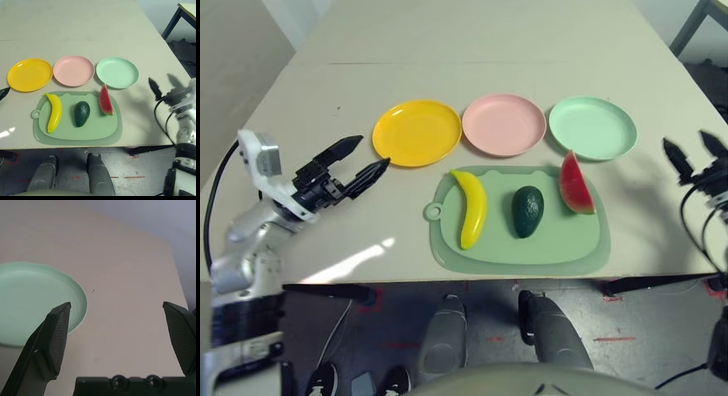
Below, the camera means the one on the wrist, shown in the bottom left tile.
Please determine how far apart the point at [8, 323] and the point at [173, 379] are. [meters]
0.240 meters or so.
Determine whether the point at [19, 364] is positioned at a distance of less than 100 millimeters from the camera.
yep
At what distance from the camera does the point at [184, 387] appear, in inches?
Around 2.2 inches.
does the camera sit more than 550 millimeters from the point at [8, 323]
nope
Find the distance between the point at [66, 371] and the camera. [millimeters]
It's 218 millimeters away.
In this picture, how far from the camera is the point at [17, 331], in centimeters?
Depth: 23.5 centimeters.
